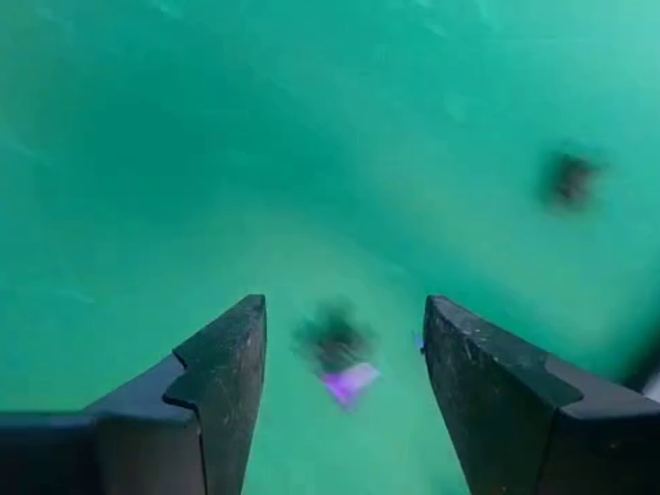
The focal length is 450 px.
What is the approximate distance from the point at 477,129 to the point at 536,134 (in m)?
0.028

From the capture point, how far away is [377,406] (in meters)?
0.213

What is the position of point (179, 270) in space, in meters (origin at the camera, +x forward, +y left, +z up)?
(0.167, 0.057, -0.008)

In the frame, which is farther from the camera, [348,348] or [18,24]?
[348,348]

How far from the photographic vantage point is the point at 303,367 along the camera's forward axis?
196 mm

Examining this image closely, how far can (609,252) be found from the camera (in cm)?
22.0

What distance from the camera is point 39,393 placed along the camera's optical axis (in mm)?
168

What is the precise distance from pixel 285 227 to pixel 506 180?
0.314ft

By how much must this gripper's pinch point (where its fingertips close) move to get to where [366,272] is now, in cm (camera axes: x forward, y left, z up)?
(7.9, -0.9, 0.7)

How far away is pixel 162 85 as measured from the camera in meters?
0.145

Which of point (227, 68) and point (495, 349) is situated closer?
point (495, 349)

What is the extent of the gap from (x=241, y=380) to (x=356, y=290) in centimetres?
11.4

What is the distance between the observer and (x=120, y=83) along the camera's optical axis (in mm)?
142

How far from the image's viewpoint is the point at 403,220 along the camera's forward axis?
0.185m

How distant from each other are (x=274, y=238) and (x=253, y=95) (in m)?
0.053

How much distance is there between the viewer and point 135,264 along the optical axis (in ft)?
0.532

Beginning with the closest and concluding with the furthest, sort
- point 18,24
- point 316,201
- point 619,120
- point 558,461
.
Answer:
point 558,461, point 18,24, point 316,201, point 619,120

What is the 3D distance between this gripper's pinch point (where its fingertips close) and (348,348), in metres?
0.092

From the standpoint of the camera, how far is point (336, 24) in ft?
0.503

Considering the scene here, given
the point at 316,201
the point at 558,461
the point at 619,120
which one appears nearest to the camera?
the point at 558,461

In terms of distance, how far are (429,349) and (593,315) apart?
170 millimetres

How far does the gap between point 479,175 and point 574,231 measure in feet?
0.197

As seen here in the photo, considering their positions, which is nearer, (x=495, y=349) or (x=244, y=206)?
(x=495, y=349)

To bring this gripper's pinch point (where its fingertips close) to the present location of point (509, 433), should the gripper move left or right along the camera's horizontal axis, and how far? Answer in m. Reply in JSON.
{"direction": "right", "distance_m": 0.022}

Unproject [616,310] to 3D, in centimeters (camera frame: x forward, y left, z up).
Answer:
(23.4, -14.7, -3.2)

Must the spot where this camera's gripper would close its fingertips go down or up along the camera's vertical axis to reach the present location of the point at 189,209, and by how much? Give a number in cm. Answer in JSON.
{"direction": "up", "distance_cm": 3.2}

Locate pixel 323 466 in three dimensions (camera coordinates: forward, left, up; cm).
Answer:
(21.8, 0.3, -10.6)
